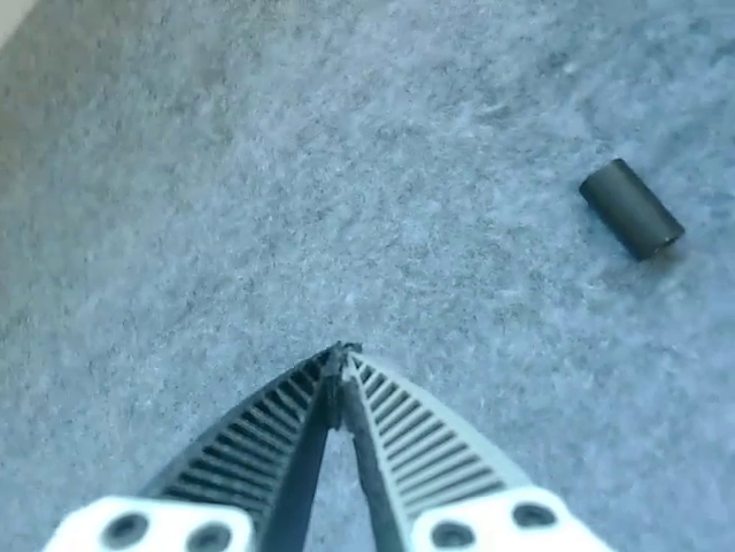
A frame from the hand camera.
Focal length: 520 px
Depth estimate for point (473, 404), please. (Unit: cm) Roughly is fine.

21 cm

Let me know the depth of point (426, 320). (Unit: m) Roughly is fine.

0.22 m

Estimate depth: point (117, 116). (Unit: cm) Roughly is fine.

33 cm

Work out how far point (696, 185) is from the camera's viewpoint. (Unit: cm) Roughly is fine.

18 cm

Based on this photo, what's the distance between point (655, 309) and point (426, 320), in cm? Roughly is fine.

8 cm

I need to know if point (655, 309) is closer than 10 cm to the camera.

no

